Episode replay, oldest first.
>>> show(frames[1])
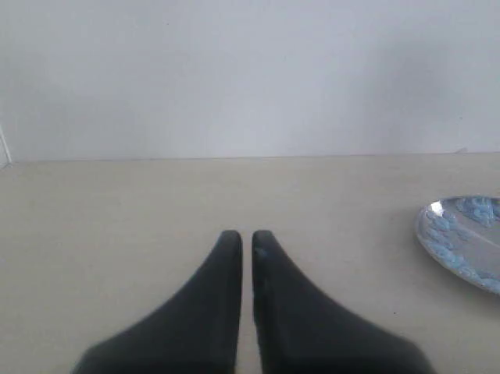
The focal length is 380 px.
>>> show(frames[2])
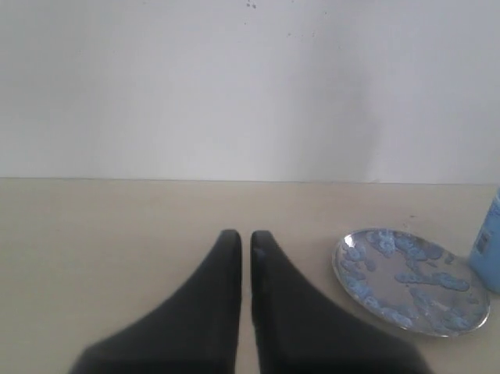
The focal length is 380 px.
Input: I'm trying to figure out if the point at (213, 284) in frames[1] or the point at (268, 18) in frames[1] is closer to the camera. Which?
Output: The point at (213, 284) in frames[1]
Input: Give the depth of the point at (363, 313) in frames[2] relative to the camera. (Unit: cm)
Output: Around 46.4 cm
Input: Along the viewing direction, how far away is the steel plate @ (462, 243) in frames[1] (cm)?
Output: Around 43.7 cm
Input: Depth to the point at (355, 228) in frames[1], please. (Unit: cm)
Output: Around 48.0 cm
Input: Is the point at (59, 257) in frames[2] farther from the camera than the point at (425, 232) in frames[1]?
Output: Yep
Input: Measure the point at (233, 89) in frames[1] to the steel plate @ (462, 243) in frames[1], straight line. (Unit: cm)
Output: Around 39.2 cm
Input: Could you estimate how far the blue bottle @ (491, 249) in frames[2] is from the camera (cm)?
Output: Around 52.0 cm
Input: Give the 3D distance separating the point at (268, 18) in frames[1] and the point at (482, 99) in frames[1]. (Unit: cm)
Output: Around 36.5 cm
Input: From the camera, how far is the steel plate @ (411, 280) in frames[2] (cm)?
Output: Around 51.7 cm
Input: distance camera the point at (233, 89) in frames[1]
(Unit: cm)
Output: Around 63.0 cm
